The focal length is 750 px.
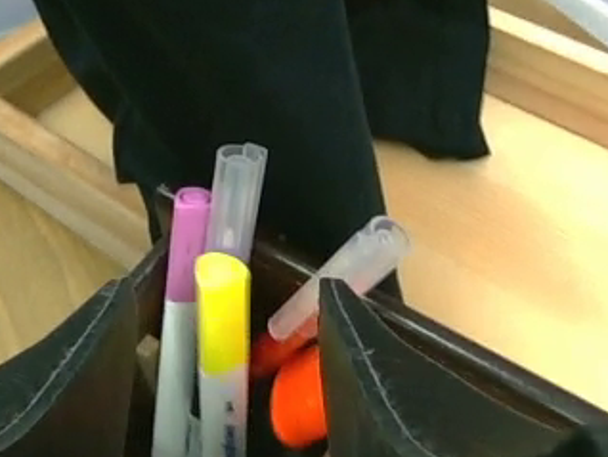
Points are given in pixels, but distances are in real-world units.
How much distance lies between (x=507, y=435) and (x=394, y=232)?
0.326 feet

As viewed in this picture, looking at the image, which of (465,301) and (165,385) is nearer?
(165,385)

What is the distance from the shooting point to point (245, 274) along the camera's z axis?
0.177 m

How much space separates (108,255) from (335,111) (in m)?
0.225

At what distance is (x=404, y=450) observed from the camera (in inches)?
2.69

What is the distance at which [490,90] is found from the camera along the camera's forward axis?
45.1 cm

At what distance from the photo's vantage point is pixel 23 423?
3.13 inches

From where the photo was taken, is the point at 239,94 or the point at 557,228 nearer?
the point at 239,94

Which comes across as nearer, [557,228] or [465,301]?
[465,301]

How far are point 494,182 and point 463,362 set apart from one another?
23.8 cm

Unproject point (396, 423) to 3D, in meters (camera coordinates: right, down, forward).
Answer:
(0.010, 0.020, 0.080)

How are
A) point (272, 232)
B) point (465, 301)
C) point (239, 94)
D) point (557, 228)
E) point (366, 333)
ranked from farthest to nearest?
point (557, 228) > point (465, 301) > point (272, 232) > point (239, 94) > point (366, 333)

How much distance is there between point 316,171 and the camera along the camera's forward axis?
0.631 ft

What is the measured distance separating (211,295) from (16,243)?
0.241 m

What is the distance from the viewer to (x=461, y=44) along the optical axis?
0.420 metres

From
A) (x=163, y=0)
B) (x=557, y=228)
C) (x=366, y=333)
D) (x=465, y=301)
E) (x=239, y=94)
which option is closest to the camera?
(x=366, y=333)

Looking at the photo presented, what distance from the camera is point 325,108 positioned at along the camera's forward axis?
0.596 ft

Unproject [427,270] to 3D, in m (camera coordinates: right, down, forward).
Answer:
(0.060, 0.020, 0.375)

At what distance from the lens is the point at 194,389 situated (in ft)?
0.706

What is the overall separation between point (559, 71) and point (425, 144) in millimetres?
84

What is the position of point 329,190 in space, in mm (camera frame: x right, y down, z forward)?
(7, -10, 198)

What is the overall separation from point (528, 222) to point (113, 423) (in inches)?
12.29

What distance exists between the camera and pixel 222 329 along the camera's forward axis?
0.181m
